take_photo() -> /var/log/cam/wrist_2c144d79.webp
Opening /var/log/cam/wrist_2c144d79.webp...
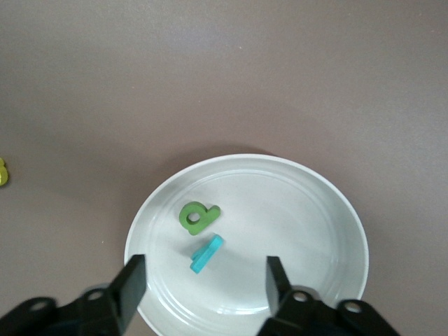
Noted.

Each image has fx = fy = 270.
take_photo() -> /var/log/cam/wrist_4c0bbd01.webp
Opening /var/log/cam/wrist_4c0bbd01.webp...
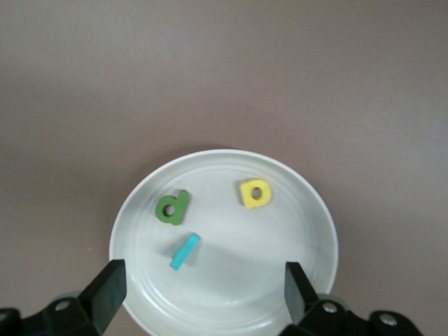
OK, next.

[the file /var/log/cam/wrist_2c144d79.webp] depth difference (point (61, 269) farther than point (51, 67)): 4.5 cm
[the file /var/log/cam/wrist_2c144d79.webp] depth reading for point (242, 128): 21.8 cm
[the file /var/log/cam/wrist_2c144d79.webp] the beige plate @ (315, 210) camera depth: 22.2 cm
